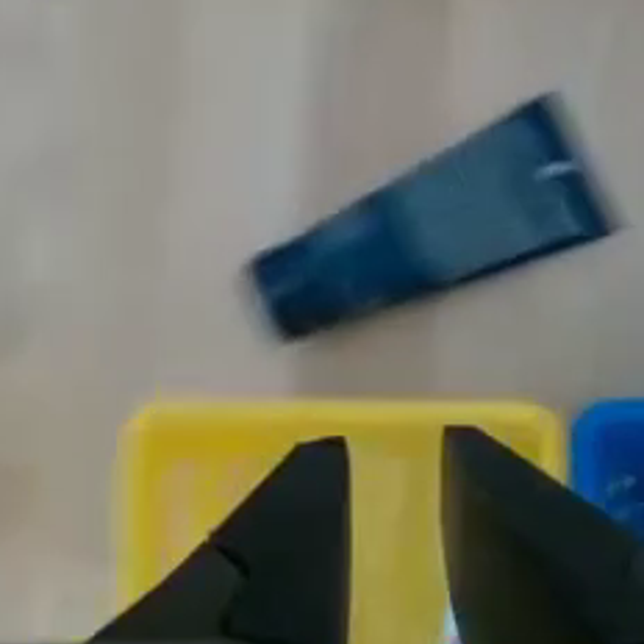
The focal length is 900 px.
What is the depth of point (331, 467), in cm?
9.3
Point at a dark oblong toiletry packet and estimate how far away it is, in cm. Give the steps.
Pixel: (434, 248)
Edges: (267, 314), (584, 160)
Span in pixels = √((584 − 267)² + (314 − 160)²) = 352 px
Physical span ≈ 10.4 cm
Depth = focal length × physical span ÷ span in pixels = 900 × 10.4 ÷ 352 = 26.6 cm
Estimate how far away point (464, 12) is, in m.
0.276
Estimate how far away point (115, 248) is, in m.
0.315
